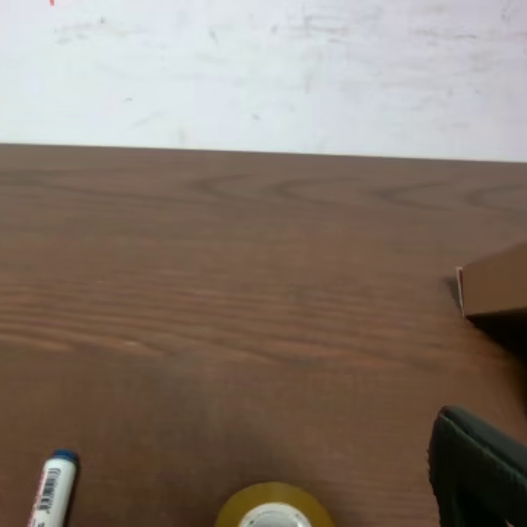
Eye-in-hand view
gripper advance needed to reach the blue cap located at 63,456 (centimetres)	10.1
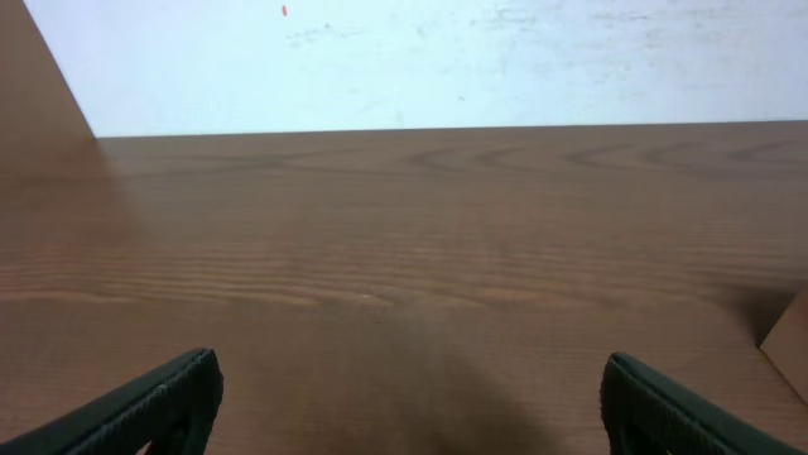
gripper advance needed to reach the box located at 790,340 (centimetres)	12.5
